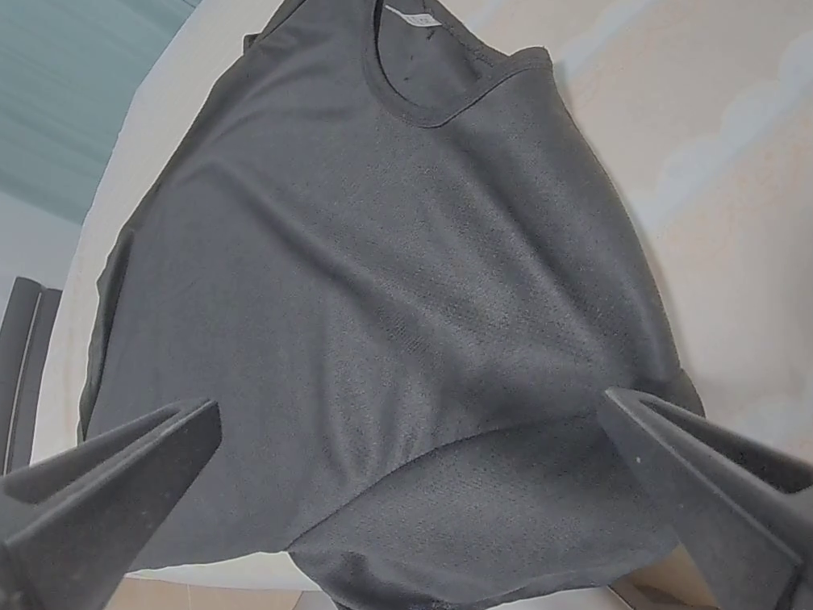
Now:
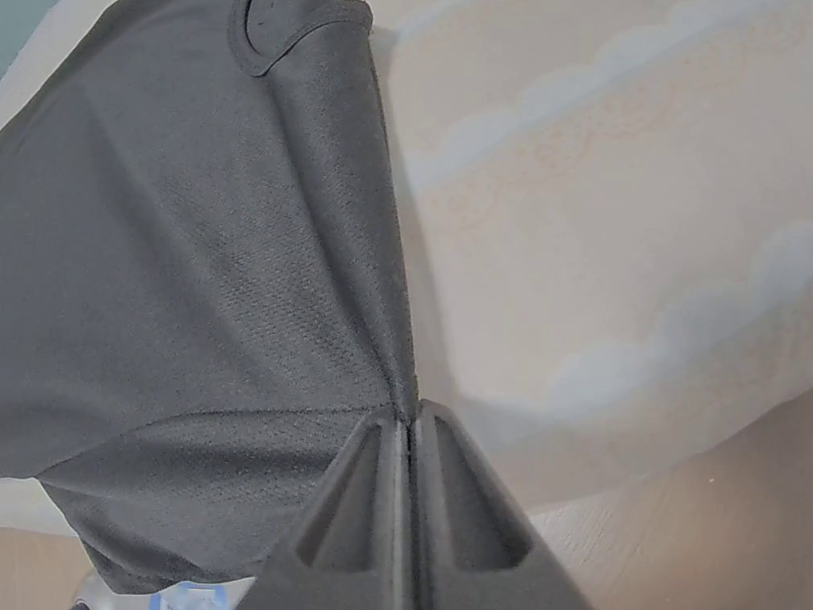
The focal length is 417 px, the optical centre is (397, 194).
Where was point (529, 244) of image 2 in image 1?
[771, 263]
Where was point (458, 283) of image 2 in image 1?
[716, 310]
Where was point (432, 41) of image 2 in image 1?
[609, 73]
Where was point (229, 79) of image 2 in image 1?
[398, 141]
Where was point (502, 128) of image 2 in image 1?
[715, 156]
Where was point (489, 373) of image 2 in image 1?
[758, 384]
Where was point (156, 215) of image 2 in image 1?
[366, 288]
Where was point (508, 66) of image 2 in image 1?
[698, 90]
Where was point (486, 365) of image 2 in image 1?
[755, 377]
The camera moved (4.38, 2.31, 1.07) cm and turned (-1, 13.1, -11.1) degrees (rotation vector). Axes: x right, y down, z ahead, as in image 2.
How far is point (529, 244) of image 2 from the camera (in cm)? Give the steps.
Same point in image 1: (771, 263)
Lens distortion: too large to triangulate
Estimated depth ≈ 10.6 cm
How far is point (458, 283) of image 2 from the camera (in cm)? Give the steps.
Same point in image 1: (716, 310)
Lens distortion: too large to triangulate
Estimated depth ≈ 10.9 cm
